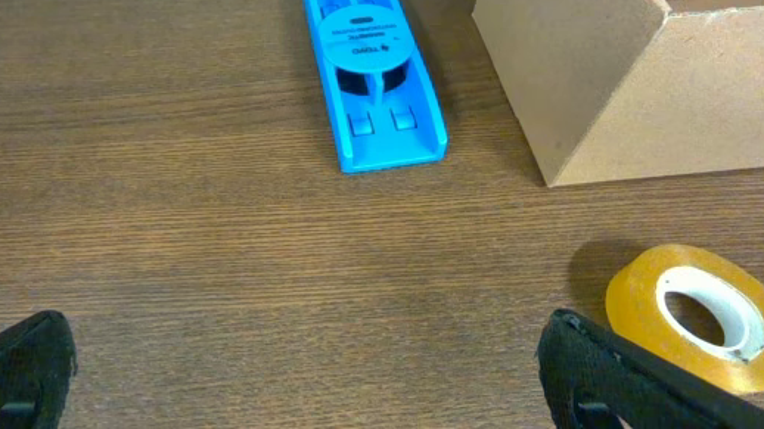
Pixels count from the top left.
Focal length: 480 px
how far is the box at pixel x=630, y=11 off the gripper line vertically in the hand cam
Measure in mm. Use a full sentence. Relative to where the jaws point in the wrist view, the box is 48 mm up.
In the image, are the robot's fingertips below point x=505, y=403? No.
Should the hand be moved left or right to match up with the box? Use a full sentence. From the hand's current position, the box is to the right.
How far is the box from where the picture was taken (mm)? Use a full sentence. Along the camera's viewing axis, the box is 165 mm out.
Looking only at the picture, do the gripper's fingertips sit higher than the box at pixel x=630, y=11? No.
